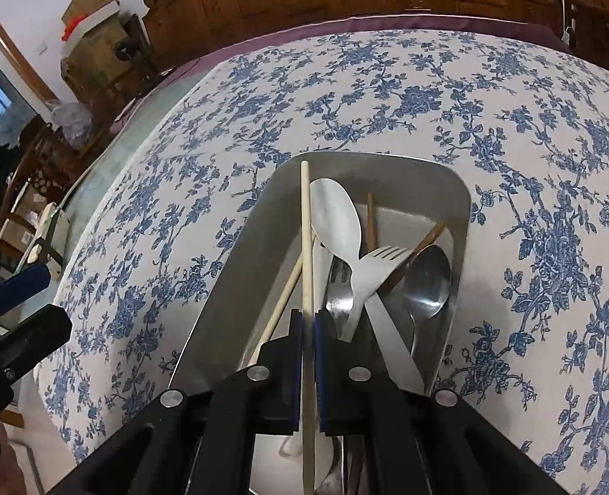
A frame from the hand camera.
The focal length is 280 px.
### Between pixel <475, 339> and pixel <246, 344>, what's closest to the camera?
That's pixel <475, 339>.

### Estimate the camera's range to pixel <138, 293>. A rough figure will do.
Looks like 10 inches.

### I want to know how far pixel <219, 43> is from the camera. A rough figure will do.
Somewhere near 44 inches.

### closest to cam between pixel <295, 244> and pixel <305, 118>?
It looks like pixel <295, 244> is nearer.

### Depth reading at pixel <476, 86>? A rough figure will do.
Somewhere near 9 inches.

### What's the spatial distance between pixel <138, 293> and pixel <475, 339>? A rough figure will do.
Straight line: 12 inches.

